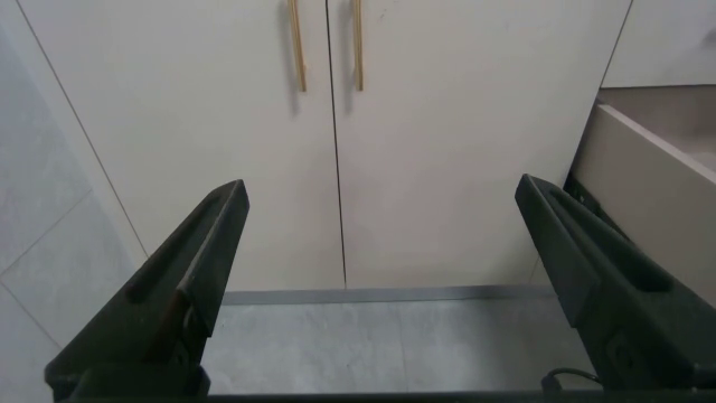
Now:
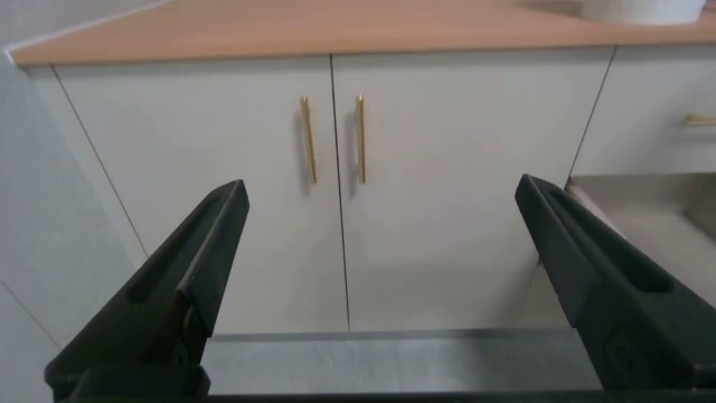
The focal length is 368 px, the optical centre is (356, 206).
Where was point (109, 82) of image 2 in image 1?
out of view
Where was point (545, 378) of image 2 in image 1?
[563, 343]
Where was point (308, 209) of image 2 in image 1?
[297, 132]
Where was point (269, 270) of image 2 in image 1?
[254, 210]
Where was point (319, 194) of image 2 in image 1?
[309, 109]
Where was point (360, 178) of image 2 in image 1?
[357, 87]
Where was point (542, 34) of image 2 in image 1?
out of view
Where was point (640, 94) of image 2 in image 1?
out of view
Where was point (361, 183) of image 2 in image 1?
[358, 91]
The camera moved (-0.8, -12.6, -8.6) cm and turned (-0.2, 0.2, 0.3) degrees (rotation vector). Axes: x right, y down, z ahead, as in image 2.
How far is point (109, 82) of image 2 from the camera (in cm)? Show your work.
Match in image 1: out of view, so can't triangulate
Estimated depth ~ 52.7 cm
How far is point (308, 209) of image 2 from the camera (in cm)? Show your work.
Match in image 1: (297, 132)
Lens distortion: small
Corrected for the turn = (297, 132) rotated by (0.2, -0.2, -0.3) degrees = (295, 131)
Disparity in y = 131 - 209 = -78 px
Pixels from centre = 131 - 206 = -75 px
Depth = (focal length * move down - pixels from centre * move ahead) / disparity = (368 * (-12.6) - (-75) * (-8.6)) / (-78) = (-4636.8 - 645) / (-78) = -5281.8 / (-78) = 67.7 cm
